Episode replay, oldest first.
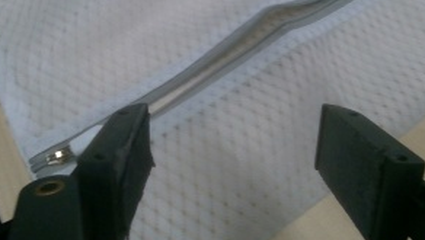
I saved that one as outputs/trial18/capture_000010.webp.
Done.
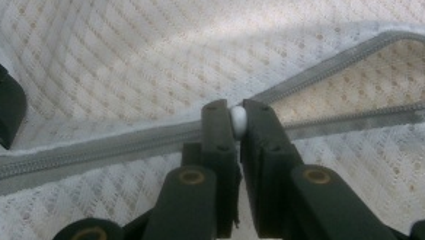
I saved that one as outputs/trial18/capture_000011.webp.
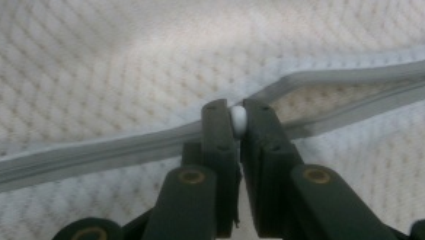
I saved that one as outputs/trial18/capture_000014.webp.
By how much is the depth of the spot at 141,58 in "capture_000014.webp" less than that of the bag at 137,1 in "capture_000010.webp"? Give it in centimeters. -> 5.9 cm.
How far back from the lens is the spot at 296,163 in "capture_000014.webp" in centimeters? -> About 7.3 cm.
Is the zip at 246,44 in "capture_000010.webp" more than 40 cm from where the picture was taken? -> Nope.
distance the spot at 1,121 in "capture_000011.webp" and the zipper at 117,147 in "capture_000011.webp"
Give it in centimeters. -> About 3.9 cm.
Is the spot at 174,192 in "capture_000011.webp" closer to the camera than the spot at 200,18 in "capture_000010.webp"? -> Yep.
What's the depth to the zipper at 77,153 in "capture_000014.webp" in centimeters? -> About 11.7 cm.
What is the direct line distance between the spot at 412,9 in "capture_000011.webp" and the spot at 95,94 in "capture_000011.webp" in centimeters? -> About 13.2 cm.
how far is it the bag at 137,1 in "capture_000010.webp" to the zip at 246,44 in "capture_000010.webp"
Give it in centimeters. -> About 7.1 cm.
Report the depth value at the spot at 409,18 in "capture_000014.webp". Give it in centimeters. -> About 13.6 cm.
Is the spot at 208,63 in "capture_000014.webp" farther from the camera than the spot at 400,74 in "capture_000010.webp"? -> Nope.
